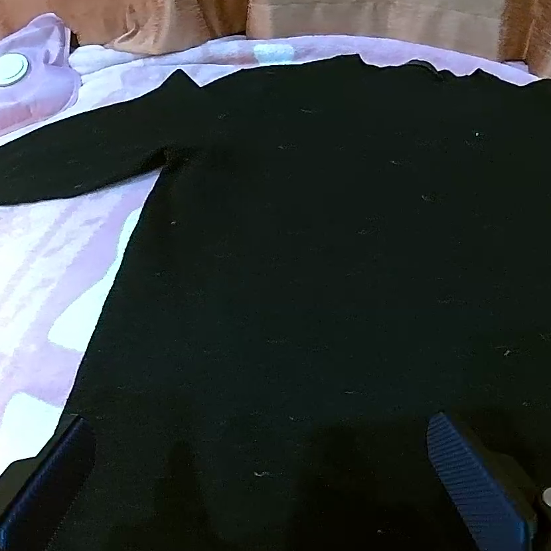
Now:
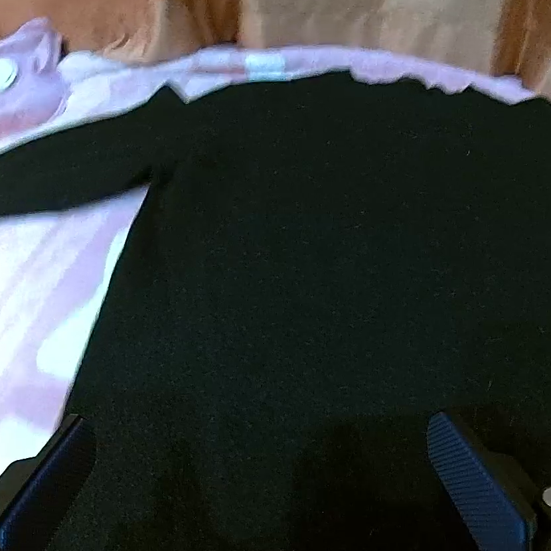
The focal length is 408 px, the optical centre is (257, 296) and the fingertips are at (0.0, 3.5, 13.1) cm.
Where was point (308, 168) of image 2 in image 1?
[319, 146]
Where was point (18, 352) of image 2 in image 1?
[31, 331]
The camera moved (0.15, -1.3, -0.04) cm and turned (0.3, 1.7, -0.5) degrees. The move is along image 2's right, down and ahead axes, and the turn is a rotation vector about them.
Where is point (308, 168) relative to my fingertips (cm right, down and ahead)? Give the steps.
Match in image 1: (319, 146)
Lens distortion: too large to triangulate
Depth ~ 28.1 cm
Right of the camera ~ 3.6 cm
Down from the camera ~ -9.2 cm
From the fingertips = (right, down, depth) - fingertips = (3.6, -9.2, 28.1) - (0.0, 3.5, 13.1) = (3.6, -12.7, 15.0) cm
Between the fingers? no
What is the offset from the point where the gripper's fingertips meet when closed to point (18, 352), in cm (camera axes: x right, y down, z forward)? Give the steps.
Match in image 1: (31, 331)
Lens distortion: too large to triangulate
Depth ~ 19.9 cm
Right of the camera ~ -13.4 cm
Down from the camera ~ 3.2 cm
From the fingertips = (right, down, depth) - fingertips = (-13.4, 3.2, 19.9) - (0.0, 3.5, 13.1) = (-13.4, -0.3, 6.8) cm
Between the fingers? no
